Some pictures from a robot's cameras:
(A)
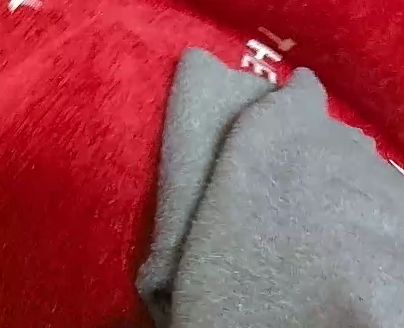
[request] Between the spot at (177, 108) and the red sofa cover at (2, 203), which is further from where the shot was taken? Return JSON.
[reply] {"value": "spot at (177, 108)"}
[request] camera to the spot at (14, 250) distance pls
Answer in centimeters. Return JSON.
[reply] {"value_cm": 12.1}
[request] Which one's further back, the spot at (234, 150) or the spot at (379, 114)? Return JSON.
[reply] {"value": "spot at (379, 114)"}
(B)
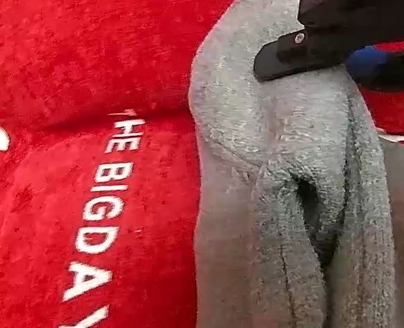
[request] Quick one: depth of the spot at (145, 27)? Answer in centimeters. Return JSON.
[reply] {"value_cm": 31.4}
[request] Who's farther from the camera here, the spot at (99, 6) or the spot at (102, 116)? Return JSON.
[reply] {"value": "spot at (102, 116)"}
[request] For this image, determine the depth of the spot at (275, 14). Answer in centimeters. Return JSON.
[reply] {"value_cm": 18.3}
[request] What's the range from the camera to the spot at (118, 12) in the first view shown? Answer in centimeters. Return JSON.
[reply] {"value_cm": 28.6}
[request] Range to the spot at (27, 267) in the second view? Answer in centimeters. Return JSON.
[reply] {"value_cm": 26.6}
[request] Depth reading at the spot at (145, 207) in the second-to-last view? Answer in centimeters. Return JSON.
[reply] {"value_cm": 15.6}
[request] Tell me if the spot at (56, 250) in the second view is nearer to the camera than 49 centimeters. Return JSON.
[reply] {"value": true}
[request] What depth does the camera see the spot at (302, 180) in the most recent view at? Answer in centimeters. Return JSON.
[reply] {"value_cm": 11.5}
